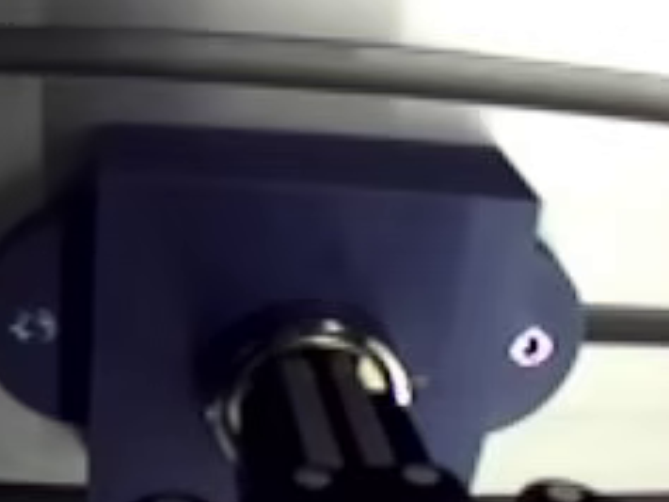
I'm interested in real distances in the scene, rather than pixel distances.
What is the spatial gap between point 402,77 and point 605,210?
5.1 cm

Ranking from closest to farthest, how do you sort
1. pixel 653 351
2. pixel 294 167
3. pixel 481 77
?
1. pixel 294 167
2. pixel 481 77
3. pixel 653 351

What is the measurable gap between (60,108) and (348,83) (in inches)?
2.07

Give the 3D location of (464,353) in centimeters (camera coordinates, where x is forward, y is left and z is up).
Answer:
(19.4, -2.4, -1.8)

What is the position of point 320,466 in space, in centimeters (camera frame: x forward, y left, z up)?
(14.0, 0.2, -2.8)

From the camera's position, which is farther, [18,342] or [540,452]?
[540,452]

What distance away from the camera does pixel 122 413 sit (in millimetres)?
188

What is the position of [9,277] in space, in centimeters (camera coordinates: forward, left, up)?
(19.0, 5.9, -0.5)

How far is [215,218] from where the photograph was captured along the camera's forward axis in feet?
0.576

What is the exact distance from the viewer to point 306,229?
0.589 ft

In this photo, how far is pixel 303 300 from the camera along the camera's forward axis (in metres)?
0.184

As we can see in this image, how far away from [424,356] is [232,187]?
0.047 m

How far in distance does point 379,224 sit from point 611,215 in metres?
0.060

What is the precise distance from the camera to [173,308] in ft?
0.593

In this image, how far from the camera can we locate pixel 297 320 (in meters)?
0.183

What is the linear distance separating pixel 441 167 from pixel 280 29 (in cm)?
3.7

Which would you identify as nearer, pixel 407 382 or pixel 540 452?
pixel 407 382

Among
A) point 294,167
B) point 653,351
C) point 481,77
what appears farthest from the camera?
point 653,351

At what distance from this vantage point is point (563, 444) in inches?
9.44

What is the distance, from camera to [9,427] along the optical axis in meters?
0.215

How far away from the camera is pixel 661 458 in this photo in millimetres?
247

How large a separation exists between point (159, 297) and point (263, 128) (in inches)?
1.47

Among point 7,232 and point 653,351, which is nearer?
point 7,232
